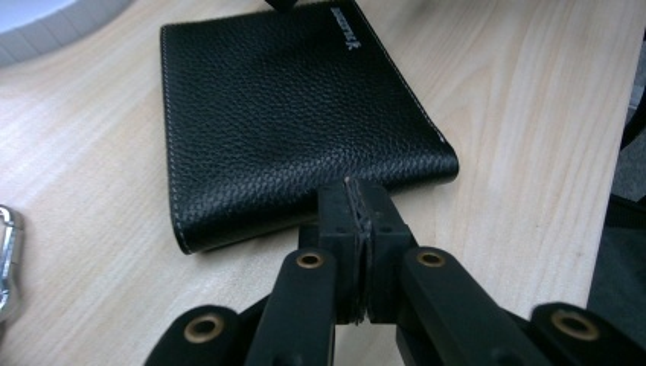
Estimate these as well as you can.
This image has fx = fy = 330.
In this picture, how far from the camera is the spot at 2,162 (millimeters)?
135
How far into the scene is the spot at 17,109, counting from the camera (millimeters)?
148
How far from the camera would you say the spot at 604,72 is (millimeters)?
160
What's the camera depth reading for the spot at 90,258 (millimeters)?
116
